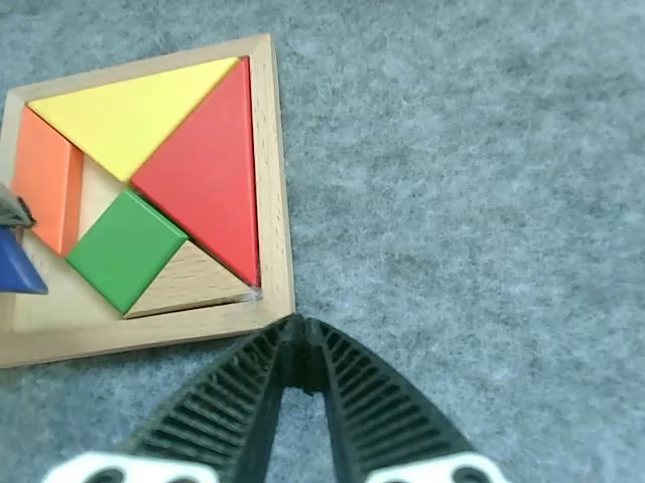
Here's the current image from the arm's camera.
**Which is closest to the camera between the yellow triangle at column 130, row 112 and the pale wooden triangle at column 185, row 284?**
the pale wooden triangle

**Is the worktop at column 465, row 181 more remote from the camera than the surface at column 433, row 446? (yes/no)**
yes

**Let me know the depth of the surface at column 301, row 277.**
0.154 meters

